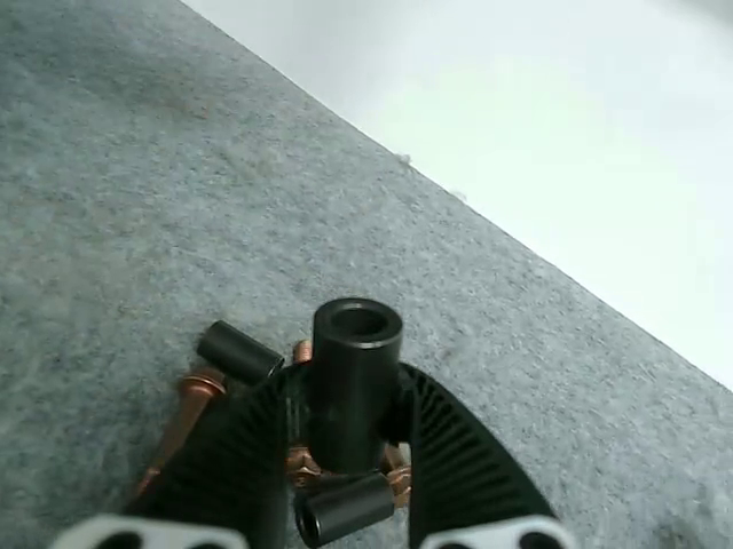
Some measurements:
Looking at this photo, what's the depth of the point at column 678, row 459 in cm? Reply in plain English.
The depth is 30.6 cm.
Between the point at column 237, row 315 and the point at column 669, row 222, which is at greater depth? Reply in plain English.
It would be the point at column 669, row 222.
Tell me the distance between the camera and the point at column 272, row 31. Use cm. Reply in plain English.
Approximately 50.8 cm.
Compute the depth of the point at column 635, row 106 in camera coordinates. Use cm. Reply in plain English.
Around 37.3 cm.
